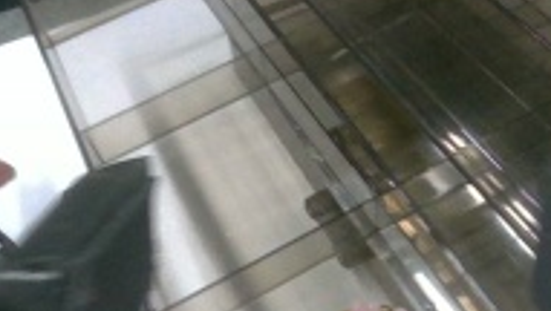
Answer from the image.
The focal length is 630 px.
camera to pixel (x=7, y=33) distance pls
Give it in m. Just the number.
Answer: 1.322
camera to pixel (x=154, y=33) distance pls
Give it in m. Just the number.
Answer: 0.272
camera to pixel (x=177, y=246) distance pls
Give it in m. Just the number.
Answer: 0.269
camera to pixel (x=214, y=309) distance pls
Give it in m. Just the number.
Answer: 0.166
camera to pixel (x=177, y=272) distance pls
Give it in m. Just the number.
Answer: 0.261
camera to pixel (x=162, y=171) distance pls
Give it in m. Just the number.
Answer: 0.297
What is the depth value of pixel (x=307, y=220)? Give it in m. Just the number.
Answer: 0.270
